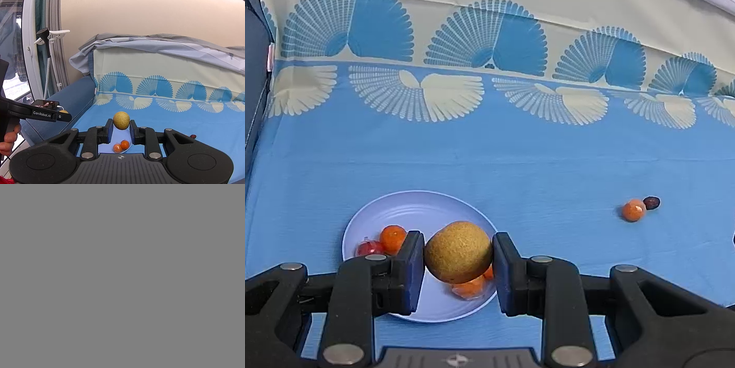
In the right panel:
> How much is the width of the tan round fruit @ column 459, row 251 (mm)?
25 mm
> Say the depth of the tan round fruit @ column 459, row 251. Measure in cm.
13 cm
